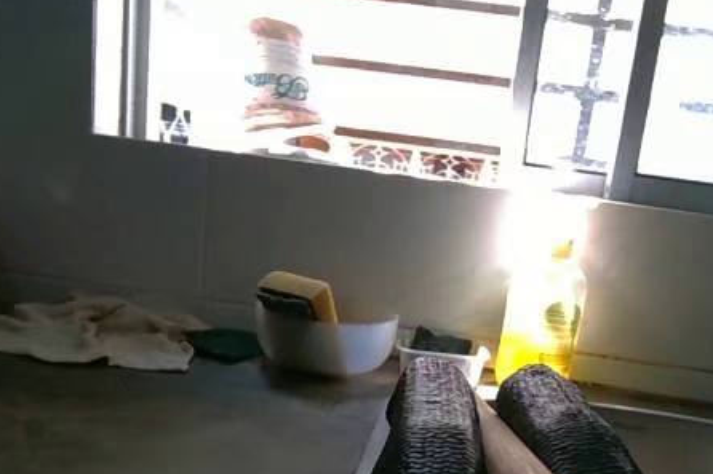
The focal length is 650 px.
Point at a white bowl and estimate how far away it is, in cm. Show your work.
Position in the image: (298, 343)
Endpoints: (258, 336), (392, 349)
Apparent size = √((392 - 258)² + (349 - 336)²) = 135 px
Real size ≈ 12.4 cm
Distance from the camera = focal length × real size / apparent size = 650 × 12.4 / 135 = 59.7 cm
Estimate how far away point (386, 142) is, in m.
0.765
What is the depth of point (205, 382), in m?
0.550
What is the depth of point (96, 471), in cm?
37.0
